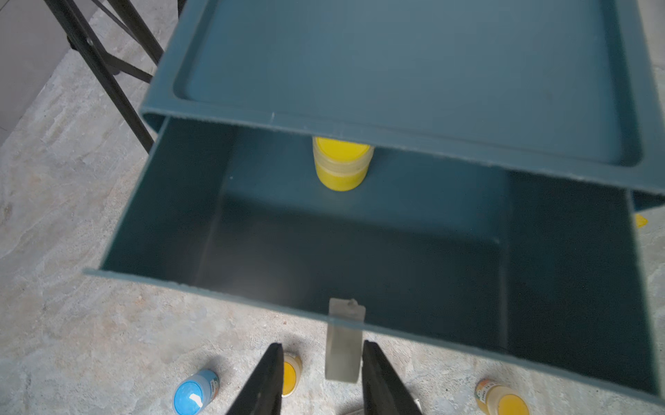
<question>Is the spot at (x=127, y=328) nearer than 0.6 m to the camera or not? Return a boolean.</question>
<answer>true</answer>
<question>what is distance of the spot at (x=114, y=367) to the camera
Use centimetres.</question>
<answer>about 27.7 cm</answer>
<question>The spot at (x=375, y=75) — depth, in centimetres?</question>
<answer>about 9.3 cm</answer>
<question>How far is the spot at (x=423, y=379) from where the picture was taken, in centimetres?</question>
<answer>about 25.7 cm</answer>
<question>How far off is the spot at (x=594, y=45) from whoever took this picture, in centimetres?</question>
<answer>about 9.0 cm</answer>
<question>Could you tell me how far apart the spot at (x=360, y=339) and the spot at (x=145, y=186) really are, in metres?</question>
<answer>about 0.117 m</answer>
